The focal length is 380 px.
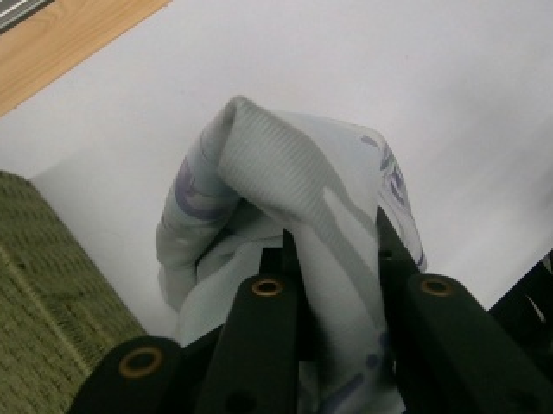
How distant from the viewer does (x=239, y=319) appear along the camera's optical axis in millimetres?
66

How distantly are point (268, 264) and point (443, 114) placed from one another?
40.7 centimetres

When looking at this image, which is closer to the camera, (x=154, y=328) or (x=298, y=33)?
(x=154, y=328)

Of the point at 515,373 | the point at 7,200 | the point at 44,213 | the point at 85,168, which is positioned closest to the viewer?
the point at 515,373

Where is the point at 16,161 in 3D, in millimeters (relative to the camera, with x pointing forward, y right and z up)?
(402, -272, 48)

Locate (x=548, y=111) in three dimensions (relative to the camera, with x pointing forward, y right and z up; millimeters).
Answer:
(433, 327, 115)

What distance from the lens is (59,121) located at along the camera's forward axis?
41.0 centimetres

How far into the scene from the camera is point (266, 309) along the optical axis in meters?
0.069

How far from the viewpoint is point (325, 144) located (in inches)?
2.95

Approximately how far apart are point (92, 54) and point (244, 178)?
17.11 inches

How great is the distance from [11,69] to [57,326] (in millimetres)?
313

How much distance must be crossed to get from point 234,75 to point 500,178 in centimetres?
32.7

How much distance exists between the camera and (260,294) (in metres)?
0.074

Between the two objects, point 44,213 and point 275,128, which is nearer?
point 275,128

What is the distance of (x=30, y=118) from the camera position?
0.409 meters

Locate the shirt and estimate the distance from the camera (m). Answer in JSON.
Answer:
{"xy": [315, 199], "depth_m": 0.072}

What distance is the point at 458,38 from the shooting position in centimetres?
44.2

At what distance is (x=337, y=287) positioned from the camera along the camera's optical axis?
0.072 m
